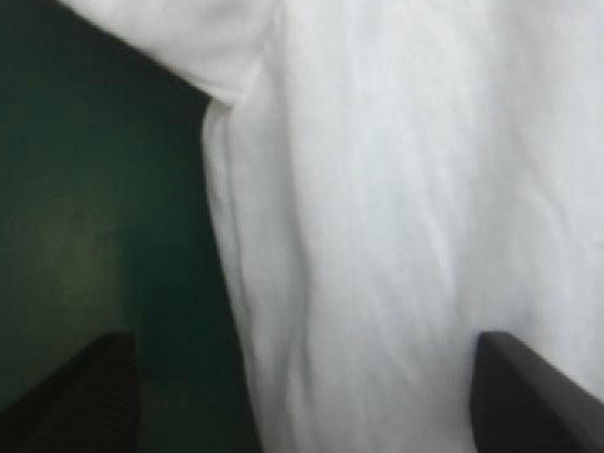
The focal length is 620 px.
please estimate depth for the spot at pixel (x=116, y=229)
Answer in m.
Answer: 0.122 meters
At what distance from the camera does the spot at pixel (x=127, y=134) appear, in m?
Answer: 0.118 meters
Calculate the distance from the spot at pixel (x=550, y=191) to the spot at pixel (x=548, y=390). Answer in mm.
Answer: 40 millimeters
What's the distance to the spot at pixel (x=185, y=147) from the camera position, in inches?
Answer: 4.7 inches
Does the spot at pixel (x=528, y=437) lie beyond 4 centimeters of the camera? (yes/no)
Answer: Yes
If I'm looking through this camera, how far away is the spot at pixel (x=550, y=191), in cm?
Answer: 11.6 centimeters
